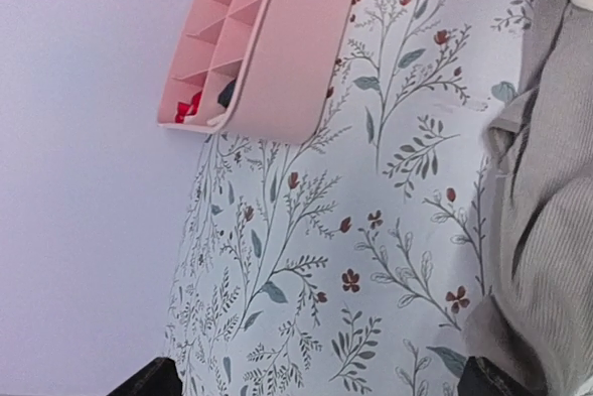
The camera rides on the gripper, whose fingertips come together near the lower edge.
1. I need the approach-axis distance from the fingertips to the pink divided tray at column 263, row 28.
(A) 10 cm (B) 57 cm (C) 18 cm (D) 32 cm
(C) 18 cm
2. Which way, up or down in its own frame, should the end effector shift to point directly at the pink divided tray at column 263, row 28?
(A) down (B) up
(B) up
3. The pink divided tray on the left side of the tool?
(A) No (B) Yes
(B) Yes
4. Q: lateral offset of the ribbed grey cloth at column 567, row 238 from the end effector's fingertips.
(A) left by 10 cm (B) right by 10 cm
(B) right by 10 cm
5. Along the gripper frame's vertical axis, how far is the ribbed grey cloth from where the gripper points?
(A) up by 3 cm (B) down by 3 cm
(A) up by 3 cm
